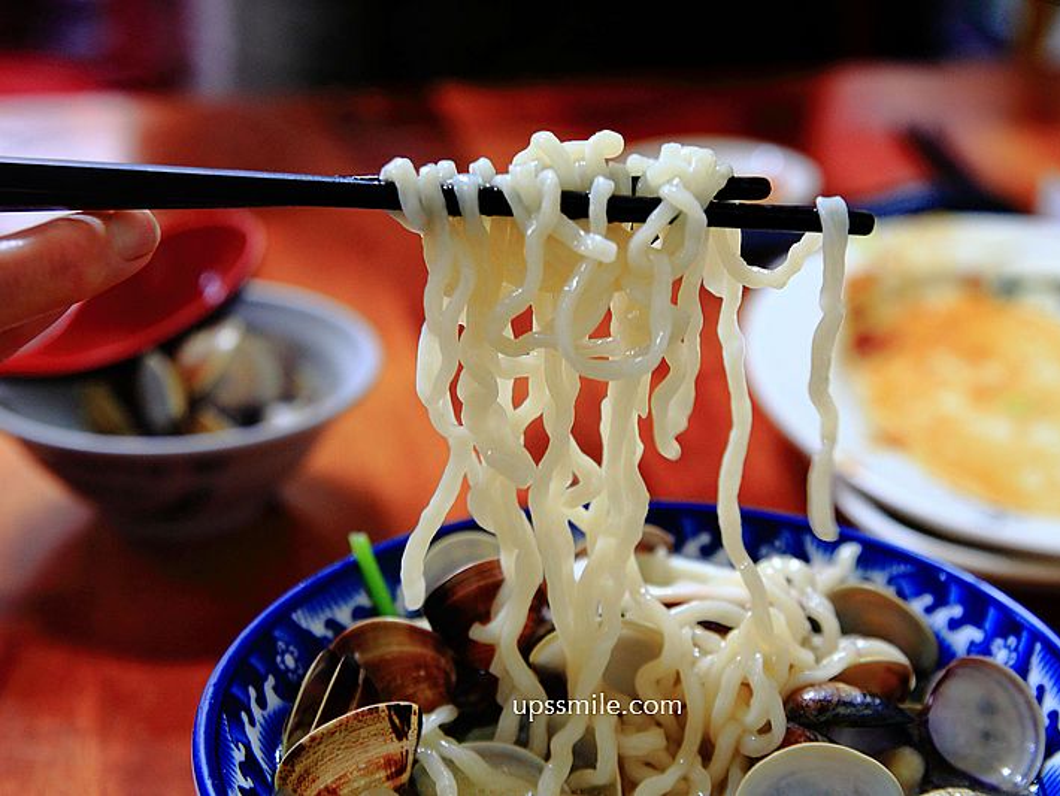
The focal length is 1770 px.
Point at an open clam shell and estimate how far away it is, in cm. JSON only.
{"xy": [986, 725], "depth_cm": 40.3}
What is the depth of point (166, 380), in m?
0.535
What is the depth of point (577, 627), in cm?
41.0
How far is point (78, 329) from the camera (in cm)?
58.1
